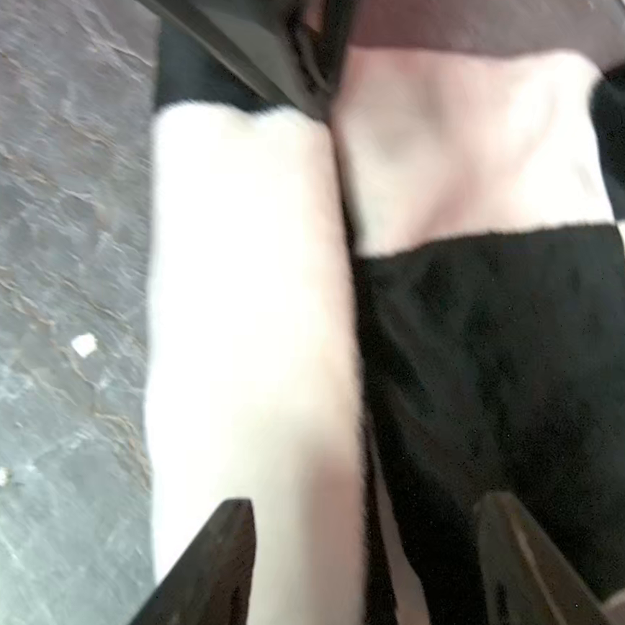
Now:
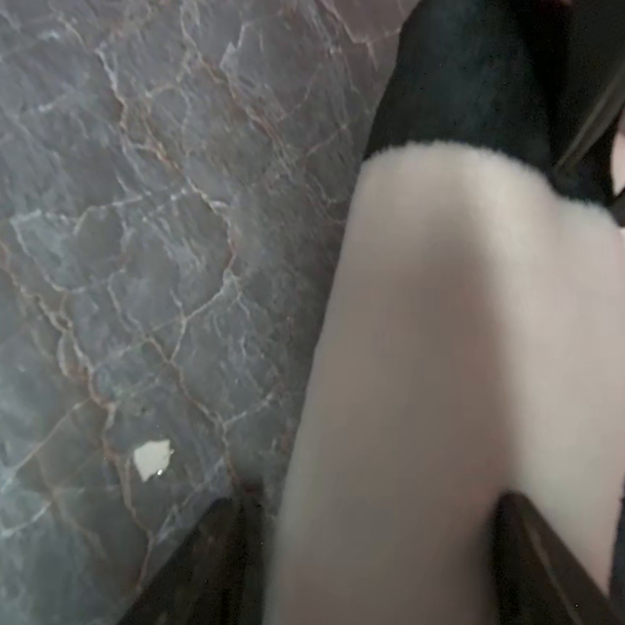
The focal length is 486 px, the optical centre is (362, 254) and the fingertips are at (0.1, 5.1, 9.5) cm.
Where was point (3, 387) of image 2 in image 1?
out of view
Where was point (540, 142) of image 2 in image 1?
[229, 86]
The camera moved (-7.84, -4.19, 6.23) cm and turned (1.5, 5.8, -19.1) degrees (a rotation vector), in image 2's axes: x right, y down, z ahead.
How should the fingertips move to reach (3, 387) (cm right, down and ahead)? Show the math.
In image 1: out of view, so can't triangulate
Depth: about 8.9 cm
Right of the camera = (x - centre x) * depth / focal length = (3 - 362) * 8.9 / 486 = -6.6 cm
Down from the camera = (y - centre y) * depth / focal length = (387 - 254) * 8.9 / 486 = 2.4 cm
Offset = (right, down, depth) - fingertips = (-6.6, 2.4, 8.9) - (0.1, 5.1, 9.5) = (-6.7, -2.7, -0.6) cm
Between the fingers? no
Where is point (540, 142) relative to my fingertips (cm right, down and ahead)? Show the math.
In image 1: (229, 86)
Lens distortion: small
Without the rotation = (229, 86) rotated by (-1.5, -5.8, 19.1) degrees = (239, 53)
Shift in x = 239 - 540 = -301 px
Pixels from centre = 239 - 362 = -123 px
Depth = (focal length * move right - pixels from centre * move ahead) / shift = (486 * (-7.84) - (-123) * 6.23) / (-301) = (-3810.24 - (-766.29)) / (-301) = -3043.95 / (-301) = 10.1 cm
Right of the camera = (x - centre x) * depth / focal length = (540 - 362) * 10.1 / 486 = 3.7 cm
Down from the camera = (y - centre y) * depth / focal length = (142 - 254) * 10.1 / 486 = -2.3 cm
Offset = (right, down, depth) - fingertips = (3.7, -2.3, 10.1) - (0.1, 5.1, 9.5) = (3.6, -7.4, 0.6) cm
Between the fingers? no
